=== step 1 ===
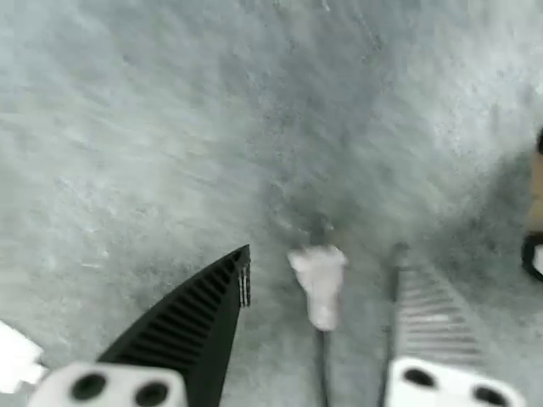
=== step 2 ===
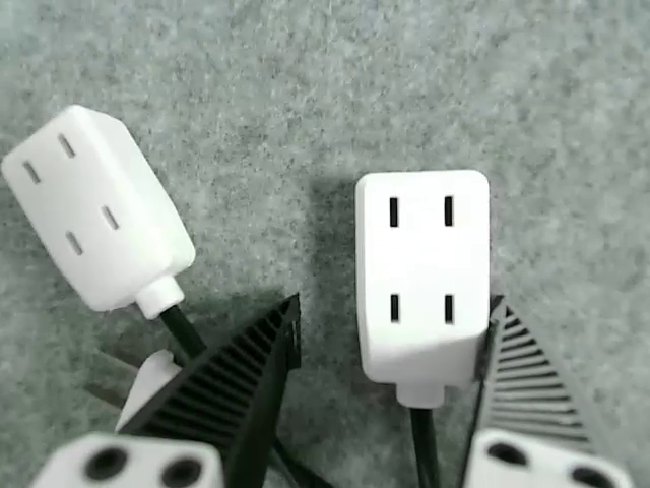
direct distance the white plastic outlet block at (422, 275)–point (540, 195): 0.038 metres.
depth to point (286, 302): 0.119 metres.
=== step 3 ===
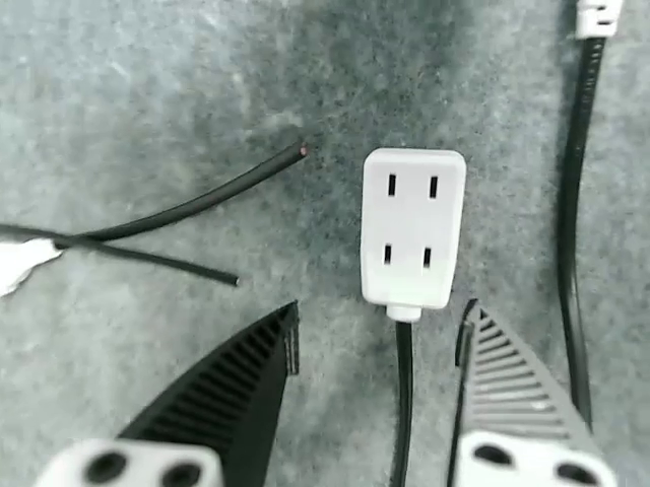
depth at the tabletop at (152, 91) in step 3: 0.167 metres.
